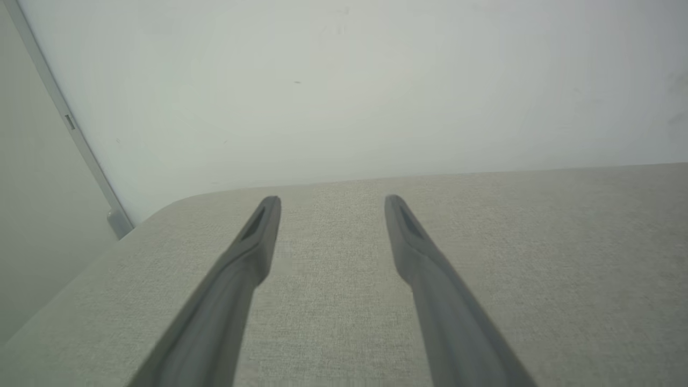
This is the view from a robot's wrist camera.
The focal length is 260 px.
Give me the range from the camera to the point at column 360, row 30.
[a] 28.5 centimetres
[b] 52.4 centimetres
b
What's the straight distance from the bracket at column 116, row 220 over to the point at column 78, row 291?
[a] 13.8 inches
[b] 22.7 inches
b
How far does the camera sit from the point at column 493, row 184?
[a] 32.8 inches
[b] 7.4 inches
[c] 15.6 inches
c
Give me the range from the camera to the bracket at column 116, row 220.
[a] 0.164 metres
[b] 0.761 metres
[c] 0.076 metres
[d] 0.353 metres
b
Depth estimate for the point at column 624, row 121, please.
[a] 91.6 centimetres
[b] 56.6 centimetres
b
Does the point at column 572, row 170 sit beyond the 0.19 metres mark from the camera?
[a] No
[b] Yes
b
